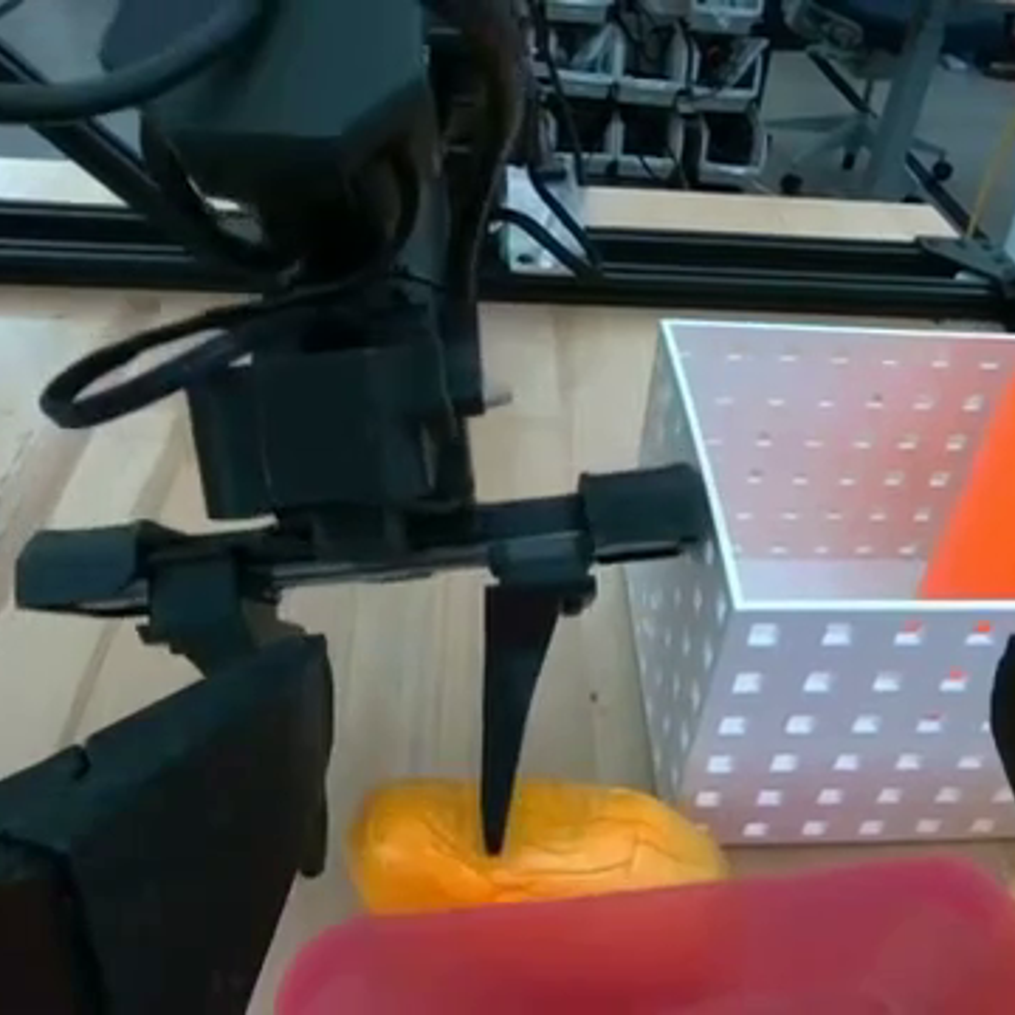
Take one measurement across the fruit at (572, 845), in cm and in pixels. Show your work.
Physical span ≈ 10.3 cm
Edges: (353, 845), (717, 845)
Apparent span = 717 - 353 = 364 px
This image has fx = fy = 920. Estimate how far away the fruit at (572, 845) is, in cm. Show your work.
Distance from the camera = focal length · physical span / apparent span = 920 · 10.3 / 364 = 26.0 cm
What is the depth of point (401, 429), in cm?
19.2
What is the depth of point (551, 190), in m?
0.60
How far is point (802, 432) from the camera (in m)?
0.34
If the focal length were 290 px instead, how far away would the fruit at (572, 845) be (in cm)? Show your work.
Distance from the camera = focal length · physical span / apparent span = 290 · 10.3 / 364 = 8.2 cm
